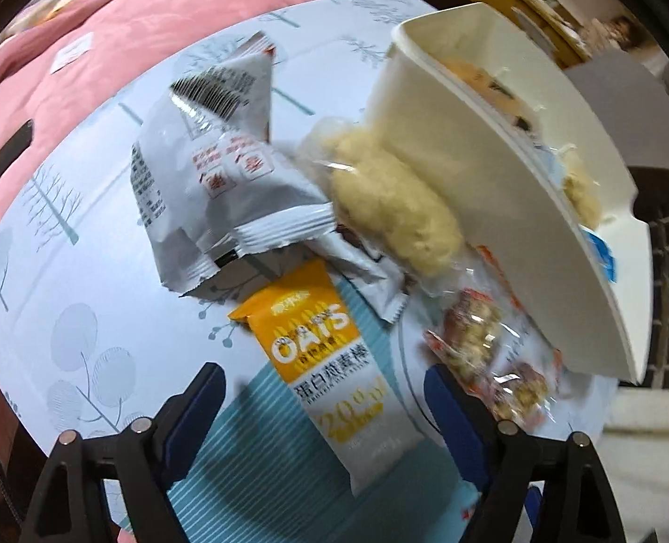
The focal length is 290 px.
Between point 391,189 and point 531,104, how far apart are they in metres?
0.285

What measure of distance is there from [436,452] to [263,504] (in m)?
0.106

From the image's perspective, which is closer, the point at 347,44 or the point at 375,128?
the point at 375,128

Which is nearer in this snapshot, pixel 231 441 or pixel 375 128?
pixel 231 441

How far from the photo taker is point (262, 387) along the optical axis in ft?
0.415

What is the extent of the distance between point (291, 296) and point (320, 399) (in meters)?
0.046

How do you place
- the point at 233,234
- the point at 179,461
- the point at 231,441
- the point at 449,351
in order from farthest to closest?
the point at 449,351 → the point at 231,441 → the point at 233,234 → the point at 179,461

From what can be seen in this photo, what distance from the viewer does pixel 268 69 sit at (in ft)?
0.317

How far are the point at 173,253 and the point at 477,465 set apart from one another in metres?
0.121

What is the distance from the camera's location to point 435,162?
142 millimetres

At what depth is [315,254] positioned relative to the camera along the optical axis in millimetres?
143

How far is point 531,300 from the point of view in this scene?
173 mm

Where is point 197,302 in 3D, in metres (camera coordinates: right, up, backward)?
(-0.065, -0.014, -0.126)

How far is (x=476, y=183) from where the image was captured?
0.439 feet

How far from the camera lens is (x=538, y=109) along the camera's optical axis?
233 millimetres

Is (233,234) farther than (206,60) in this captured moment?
No

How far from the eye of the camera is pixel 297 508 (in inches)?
4.56

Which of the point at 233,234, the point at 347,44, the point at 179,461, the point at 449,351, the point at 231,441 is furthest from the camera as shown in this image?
the point at 347,44

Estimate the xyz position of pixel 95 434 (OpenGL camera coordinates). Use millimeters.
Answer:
(-125, -83, -94)

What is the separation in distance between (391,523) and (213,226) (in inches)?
7.50

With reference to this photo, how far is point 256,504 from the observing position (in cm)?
11.1

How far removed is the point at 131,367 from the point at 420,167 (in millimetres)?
185

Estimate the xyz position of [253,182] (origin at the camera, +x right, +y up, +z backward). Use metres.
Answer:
(-0.023, 0.026, -0.080)
